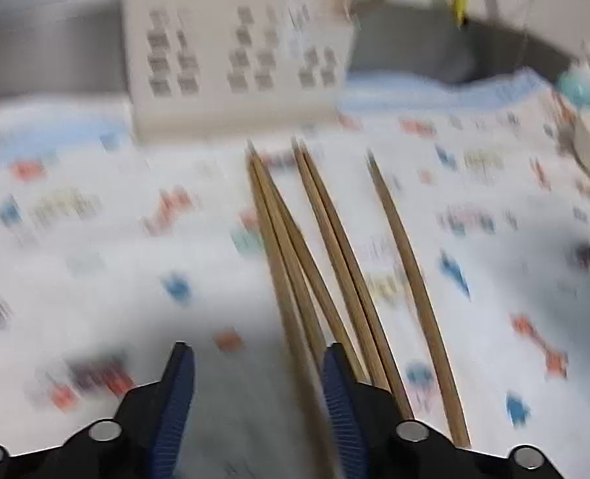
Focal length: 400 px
Q1. Find which of the cream utensil holder near (236, 58) and the point at (10, 242) lies farther from the camera. Write 'skip' for anything that's not in the picture.
A1. the cream utensil holder near (236, 58)

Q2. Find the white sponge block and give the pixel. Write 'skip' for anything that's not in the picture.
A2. skip

Q3. What's the depth of the point at (393, 335) in this frame (cm)?
A3. 21.0 centimeters

